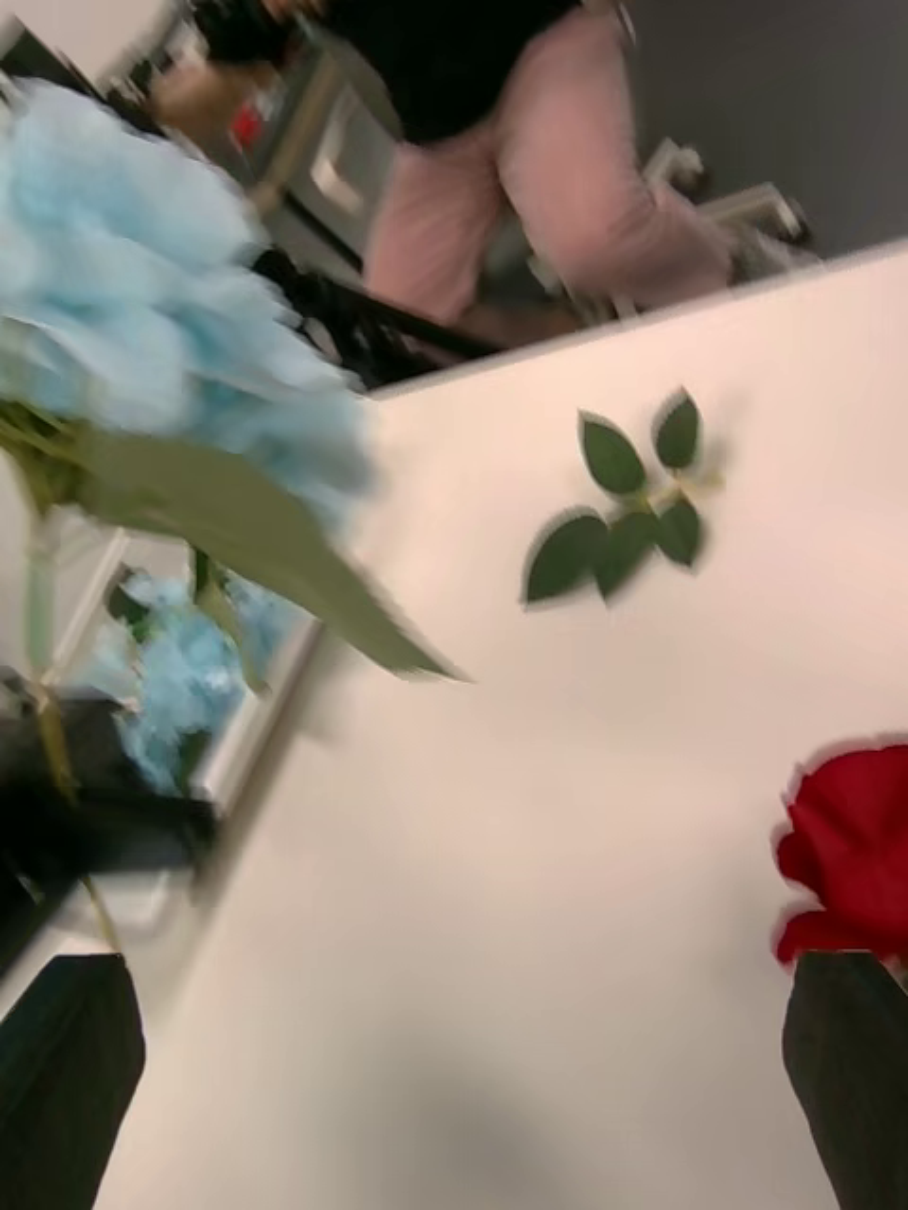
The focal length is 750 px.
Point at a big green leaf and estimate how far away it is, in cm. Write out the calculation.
Position in the image: (606, 450)
Edges: (589, 415), (629, 494)
Apparent span = sqrt((629 - 589)^2 + (494 - 415)^2) = 89 px
True span ≈ 5.5 cm
Distance from the camera = focal length * true span / apparent span = 750 * 5.5 / 89 = 46.3 cm
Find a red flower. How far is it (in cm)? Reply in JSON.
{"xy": [850, 829], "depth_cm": 22.9}
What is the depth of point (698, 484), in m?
0.418
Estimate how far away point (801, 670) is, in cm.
33.8
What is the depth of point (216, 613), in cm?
57.7
